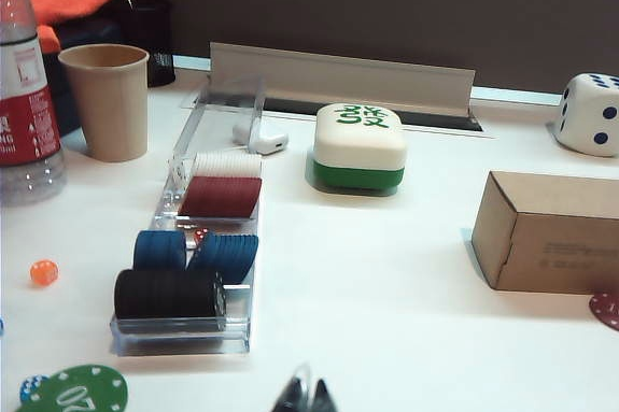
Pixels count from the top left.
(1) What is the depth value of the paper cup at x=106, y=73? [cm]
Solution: 41.7 cm
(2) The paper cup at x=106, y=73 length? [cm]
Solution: 11.0 cm
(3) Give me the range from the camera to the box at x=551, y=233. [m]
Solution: 0.338 m
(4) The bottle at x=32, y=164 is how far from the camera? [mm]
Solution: 378 mm
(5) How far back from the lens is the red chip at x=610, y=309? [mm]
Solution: 352 mm
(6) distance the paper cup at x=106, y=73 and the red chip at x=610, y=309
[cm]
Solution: 44.1 cm
